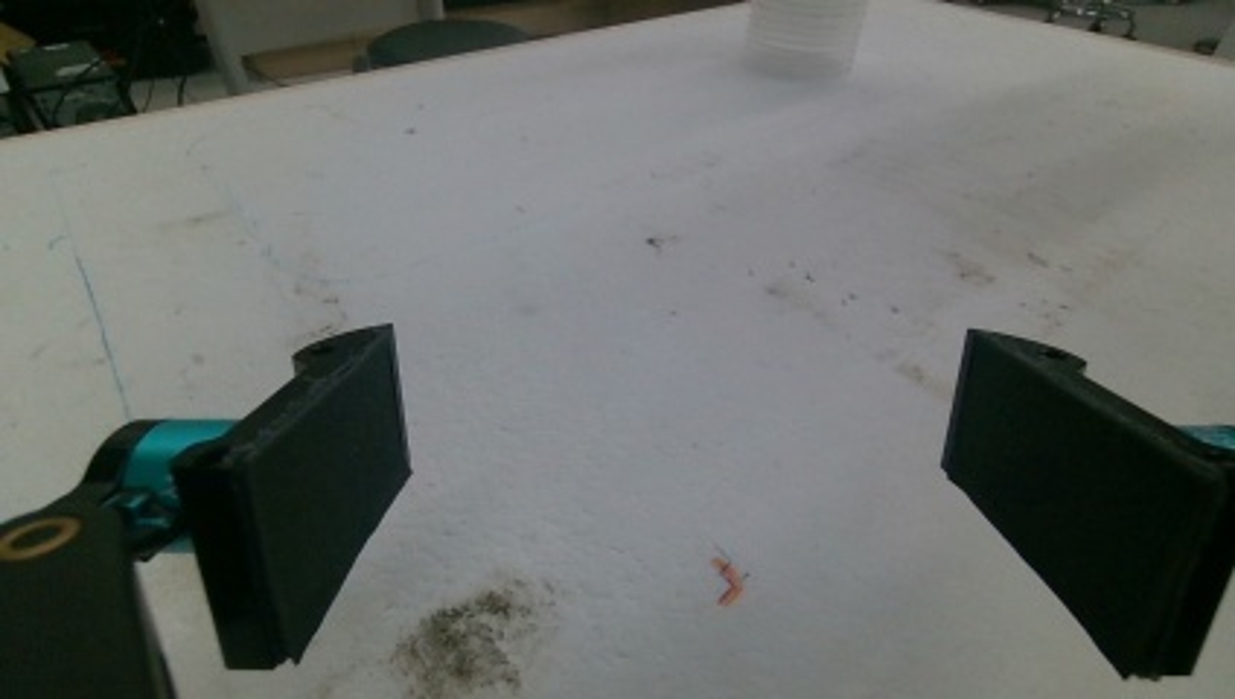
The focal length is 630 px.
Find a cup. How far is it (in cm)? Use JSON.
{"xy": [805, 33], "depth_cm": 37.4}
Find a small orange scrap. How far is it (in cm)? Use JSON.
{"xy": [723, 563], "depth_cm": 13.8}
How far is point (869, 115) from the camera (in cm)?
35.3
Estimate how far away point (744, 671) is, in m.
0.12
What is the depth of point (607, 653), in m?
0.12
